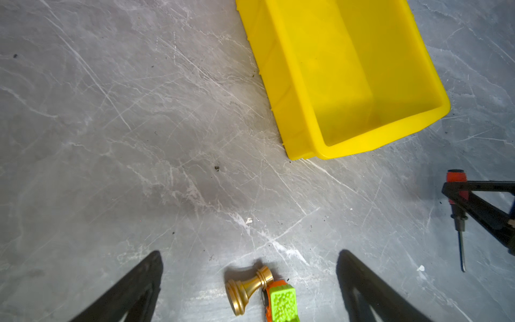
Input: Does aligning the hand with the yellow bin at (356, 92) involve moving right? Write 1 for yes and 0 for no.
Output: 1
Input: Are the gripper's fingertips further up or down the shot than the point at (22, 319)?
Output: In the shot, the gripper's fingertips appear further up.
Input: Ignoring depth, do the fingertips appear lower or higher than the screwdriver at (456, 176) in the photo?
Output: The fingertips are lower in the photo.
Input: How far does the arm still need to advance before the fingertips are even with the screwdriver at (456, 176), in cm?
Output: 14.0 cm ahead.
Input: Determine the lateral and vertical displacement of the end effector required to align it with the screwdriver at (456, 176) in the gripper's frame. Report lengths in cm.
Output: You'd move 27.6 cm to the right and 4.1 cm down.
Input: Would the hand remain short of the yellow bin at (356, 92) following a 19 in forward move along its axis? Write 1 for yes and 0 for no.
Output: 0
